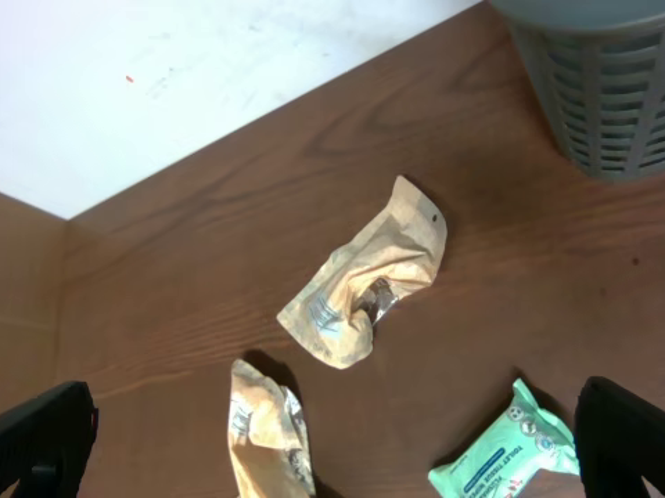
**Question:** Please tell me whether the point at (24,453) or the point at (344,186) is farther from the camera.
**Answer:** the point at (344,186)

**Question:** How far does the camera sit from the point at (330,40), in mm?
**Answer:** 584 mm

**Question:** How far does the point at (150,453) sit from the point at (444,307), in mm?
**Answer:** 424 mm

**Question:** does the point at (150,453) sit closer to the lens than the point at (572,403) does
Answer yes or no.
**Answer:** no

